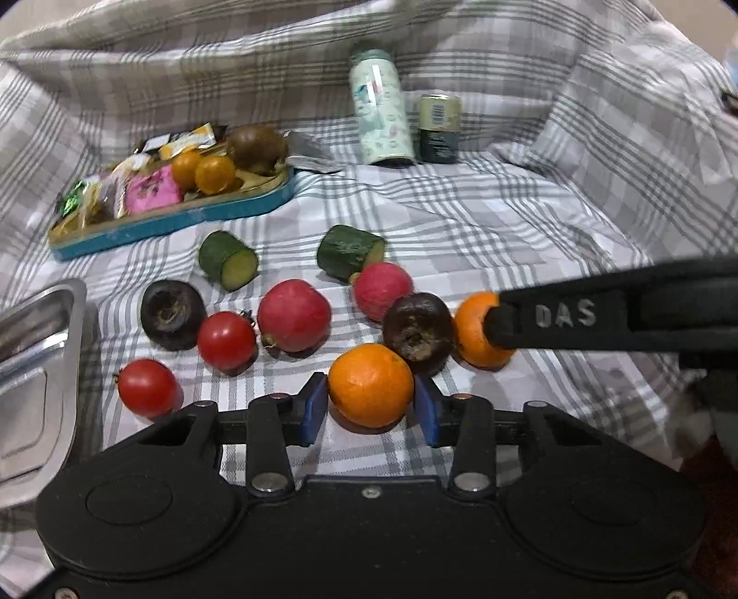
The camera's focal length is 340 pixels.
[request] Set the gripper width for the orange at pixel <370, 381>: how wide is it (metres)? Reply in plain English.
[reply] The orange at pixel <370, 381> has a width of 0.036 m.
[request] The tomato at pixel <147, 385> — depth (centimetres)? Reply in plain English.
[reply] The tomato at pixel <147, 385> has a depth from the camera of 14.4 cm.
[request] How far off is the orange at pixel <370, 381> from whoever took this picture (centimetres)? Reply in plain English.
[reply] The estimated depth of the orange at pixel <370, 381> from the camera is 13.3 cm.
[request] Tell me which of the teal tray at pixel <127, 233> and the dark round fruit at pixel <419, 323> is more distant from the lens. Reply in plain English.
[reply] Comparing the teal tray at pixel <127, 233> with the dark round fruit at pixel <419, 323>, the object at greater depth is the teal tray.
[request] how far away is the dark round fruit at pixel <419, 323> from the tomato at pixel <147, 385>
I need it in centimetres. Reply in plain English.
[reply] The distance from the tomato at pixel <147, 385> to the dark round fruit at pixel <419, 323> is 14.6 cm.
